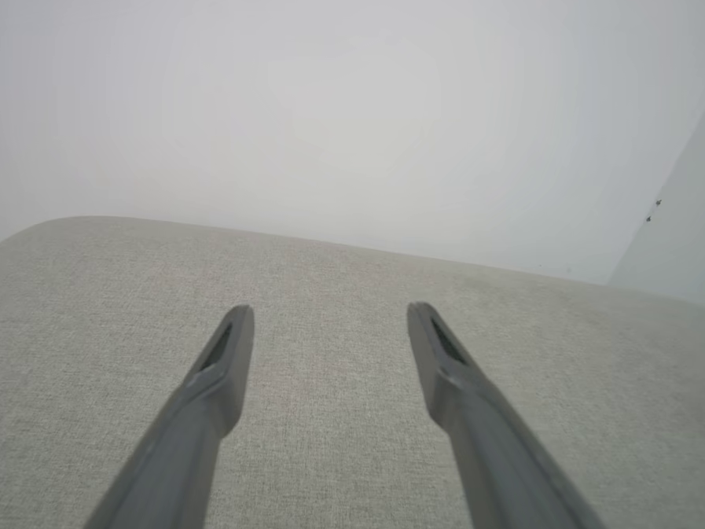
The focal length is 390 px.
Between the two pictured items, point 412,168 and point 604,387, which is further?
point 412,168

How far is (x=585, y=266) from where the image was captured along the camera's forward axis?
84.0 centimetres

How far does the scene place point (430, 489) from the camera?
0.243 m

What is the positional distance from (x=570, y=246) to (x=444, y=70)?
45.1cm

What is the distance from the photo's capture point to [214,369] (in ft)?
0.276

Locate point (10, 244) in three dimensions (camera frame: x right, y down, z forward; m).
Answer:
(-0.390, -0.023, 0.413)

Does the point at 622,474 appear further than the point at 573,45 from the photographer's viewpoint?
No

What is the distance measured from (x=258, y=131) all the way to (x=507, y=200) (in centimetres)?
47.3

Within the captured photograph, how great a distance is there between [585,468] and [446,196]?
1.726ft

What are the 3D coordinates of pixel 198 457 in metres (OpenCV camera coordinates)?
(-0.028, 0.035, 0.069)

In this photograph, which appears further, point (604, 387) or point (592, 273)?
point (592, 273)

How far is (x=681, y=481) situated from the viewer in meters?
0.286

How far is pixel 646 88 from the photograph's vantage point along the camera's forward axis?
67.8cm

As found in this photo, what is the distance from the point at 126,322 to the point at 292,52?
0.464 m

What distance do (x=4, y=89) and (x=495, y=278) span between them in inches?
31.02

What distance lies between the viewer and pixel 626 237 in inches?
32.26

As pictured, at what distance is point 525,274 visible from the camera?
0.560 metres

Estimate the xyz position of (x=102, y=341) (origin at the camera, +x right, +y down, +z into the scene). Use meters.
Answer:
(-0.194, 0.060, 0.290)

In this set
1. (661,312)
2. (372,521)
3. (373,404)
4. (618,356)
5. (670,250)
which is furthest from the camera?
(670,250)

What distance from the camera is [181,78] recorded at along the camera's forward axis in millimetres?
576

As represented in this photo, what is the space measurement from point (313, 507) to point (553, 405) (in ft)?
0.700

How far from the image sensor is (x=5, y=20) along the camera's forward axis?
50.2cm

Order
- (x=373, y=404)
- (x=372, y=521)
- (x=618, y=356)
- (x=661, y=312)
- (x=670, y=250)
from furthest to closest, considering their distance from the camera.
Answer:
(x=670, y=250) > (x=661, y=312) > (x=618, y=356) > (x=373, y=404) > (x=372, y=521)
